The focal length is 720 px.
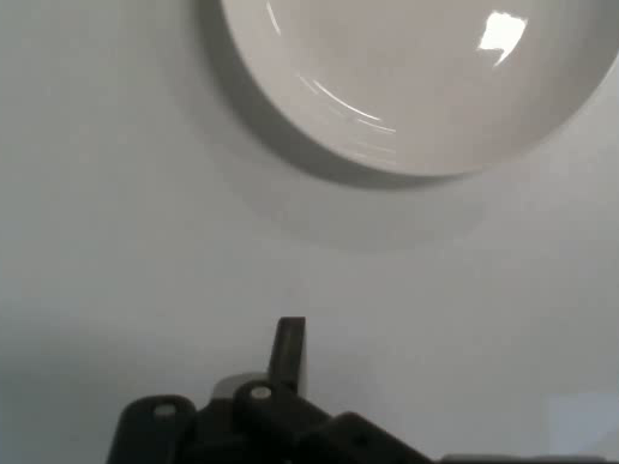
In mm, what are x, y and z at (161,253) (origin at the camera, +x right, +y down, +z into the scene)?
(-64, 9, 318)

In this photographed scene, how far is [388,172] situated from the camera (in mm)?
297

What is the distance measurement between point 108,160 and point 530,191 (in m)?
0.188

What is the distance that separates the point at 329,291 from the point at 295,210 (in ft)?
0.129

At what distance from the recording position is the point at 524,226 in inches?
12.96

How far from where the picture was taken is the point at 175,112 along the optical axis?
31.6 cm

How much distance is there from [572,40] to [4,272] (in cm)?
26.5

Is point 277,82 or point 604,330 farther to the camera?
point 604,330

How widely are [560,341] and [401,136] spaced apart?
121 millimetres

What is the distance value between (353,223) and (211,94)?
3.31 inches

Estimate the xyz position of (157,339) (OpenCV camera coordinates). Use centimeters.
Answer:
(-6.6, 4.7, 32.0)

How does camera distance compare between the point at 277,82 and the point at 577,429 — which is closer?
the point at 277,82

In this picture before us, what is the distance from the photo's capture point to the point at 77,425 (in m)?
0.320

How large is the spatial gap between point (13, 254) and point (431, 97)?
0.630 ft

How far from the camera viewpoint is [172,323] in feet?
1.050

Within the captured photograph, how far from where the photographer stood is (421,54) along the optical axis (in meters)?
0.316

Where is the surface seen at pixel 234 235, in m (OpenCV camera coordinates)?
(-0.033, 0.002, 0.319)

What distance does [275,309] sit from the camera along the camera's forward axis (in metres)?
0.322

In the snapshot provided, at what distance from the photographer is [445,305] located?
0.328m

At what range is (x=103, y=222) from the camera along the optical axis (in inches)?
12.47
